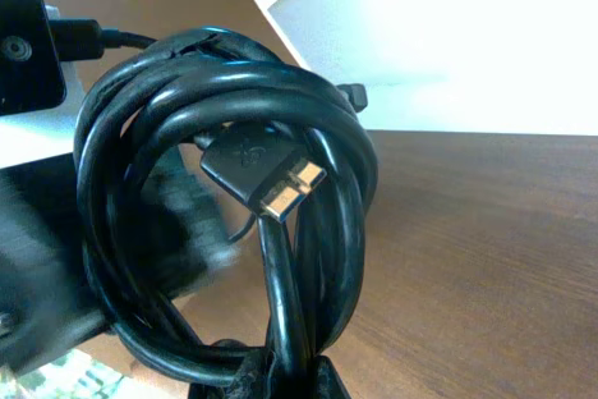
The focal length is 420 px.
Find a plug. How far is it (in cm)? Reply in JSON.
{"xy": [257, 164], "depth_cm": 8.8}
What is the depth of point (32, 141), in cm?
15.8
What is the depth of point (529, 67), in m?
0.572
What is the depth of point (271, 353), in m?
0.089
